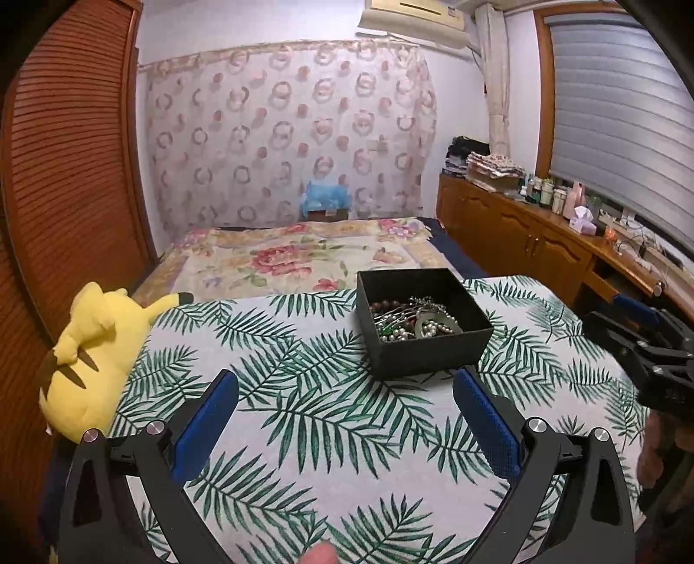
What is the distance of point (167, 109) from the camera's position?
4.297 ft

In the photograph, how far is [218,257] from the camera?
3.694 ft

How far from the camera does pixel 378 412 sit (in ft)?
0.772

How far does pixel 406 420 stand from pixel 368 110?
2.117 metres

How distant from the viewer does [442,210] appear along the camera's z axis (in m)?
2.154

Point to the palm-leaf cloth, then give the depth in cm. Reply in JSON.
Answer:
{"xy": [304, 412], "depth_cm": 23.3}

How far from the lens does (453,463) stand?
0.610 ft

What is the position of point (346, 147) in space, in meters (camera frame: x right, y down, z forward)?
(-0.002, -1.146, 1.841)

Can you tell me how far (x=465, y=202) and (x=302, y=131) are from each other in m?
1.338

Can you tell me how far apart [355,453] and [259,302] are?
0.824 ft

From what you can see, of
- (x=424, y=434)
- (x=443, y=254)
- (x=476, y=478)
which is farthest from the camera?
(x=443, y=254)

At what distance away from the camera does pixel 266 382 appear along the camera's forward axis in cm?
25.9

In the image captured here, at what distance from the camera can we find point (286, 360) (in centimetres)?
28.6

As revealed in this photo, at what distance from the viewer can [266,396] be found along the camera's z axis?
0.245m

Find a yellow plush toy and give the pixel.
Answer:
(93, 347)

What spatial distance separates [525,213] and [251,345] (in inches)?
61.70

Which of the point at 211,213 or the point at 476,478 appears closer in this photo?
the point at 476,478

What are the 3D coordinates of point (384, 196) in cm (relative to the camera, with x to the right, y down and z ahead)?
(31.5, -81.1, 207.7)

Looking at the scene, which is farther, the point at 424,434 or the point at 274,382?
the point at 274,382

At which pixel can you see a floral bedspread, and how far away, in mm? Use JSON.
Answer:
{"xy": [304, 256], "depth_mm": 1149}
